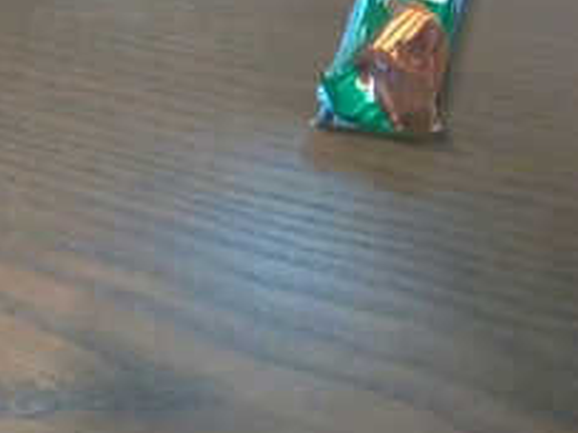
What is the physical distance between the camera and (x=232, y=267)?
8.44 inches

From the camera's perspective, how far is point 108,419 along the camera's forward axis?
0.19 metres

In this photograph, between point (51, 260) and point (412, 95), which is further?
point (412, 95)

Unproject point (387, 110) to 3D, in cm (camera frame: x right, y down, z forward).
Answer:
(2.5, -2.8, 22.9)

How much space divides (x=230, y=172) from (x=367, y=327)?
0.06m

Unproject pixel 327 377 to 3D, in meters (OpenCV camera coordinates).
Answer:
(0.008, 0.039, 0.203)

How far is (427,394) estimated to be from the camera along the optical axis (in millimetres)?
204

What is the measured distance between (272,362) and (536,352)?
0.06 metres

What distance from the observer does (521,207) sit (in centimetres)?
23.6

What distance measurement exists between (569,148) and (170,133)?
11.0 centimetres

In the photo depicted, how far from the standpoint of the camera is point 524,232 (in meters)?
0.23

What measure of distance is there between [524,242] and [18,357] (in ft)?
0.44

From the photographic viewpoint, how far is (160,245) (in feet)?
0.70

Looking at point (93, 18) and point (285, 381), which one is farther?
point (93, 18)

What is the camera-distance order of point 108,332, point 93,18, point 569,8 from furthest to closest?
1. point 569,8
2. point 93,18
3. point 108,332

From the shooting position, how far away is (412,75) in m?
0.23

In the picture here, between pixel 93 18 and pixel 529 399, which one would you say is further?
pixel 93 18

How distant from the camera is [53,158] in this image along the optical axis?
22.4 cm

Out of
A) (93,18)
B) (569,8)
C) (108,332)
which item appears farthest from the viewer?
(569,8)

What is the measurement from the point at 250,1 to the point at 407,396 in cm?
13.4

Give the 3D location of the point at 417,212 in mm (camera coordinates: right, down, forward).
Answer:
(32, -1, 231)

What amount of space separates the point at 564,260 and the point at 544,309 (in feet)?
0.05

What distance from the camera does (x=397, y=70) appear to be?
0.23 meters
